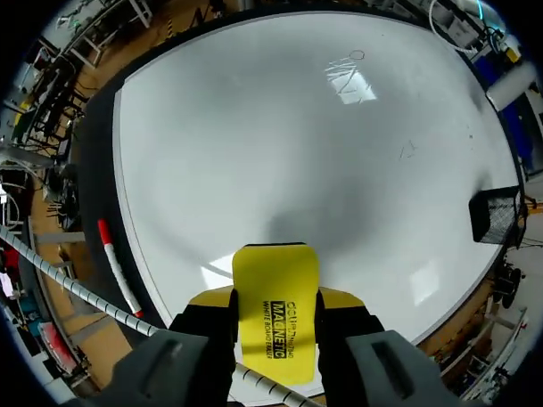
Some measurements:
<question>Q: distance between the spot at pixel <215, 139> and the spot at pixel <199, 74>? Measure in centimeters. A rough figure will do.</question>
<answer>11 centimeters</answer>
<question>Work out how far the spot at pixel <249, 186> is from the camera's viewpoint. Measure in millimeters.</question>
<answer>181 millimeters</answer>
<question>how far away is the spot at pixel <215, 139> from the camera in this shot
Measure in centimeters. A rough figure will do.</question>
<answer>19 centimeters</answer>
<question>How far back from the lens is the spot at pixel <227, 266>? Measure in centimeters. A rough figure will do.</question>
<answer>18 centimeters</answer>
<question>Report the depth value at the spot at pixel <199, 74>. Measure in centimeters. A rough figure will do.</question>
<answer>20 centimeters</answer>
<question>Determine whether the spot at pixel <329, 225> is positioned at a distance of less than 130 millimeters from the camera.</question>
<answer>Nope</answer>
